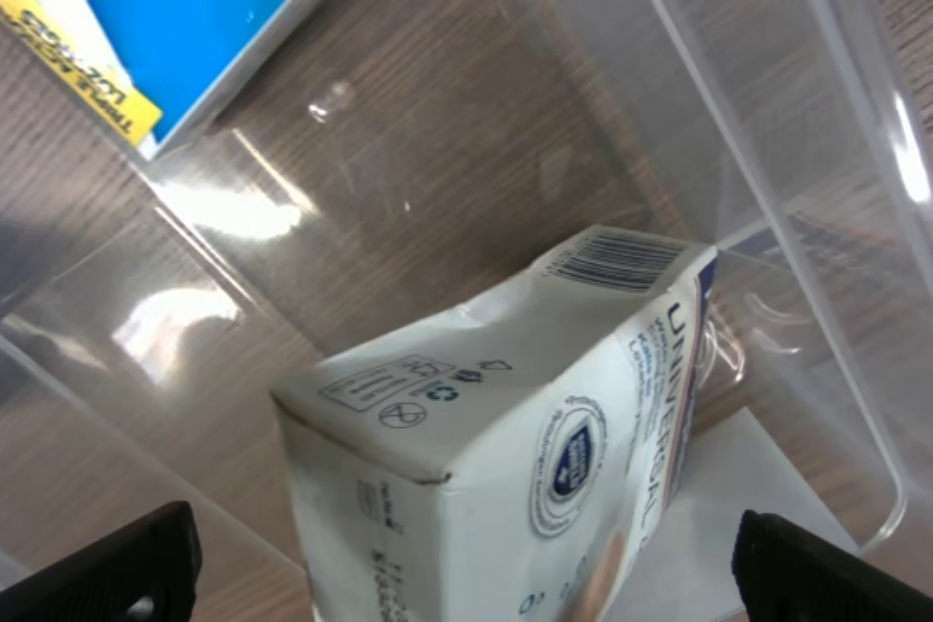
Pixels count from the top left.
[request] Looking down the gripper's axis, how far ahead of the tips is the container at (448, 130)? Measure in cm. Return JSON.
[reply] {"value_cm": 8.5}
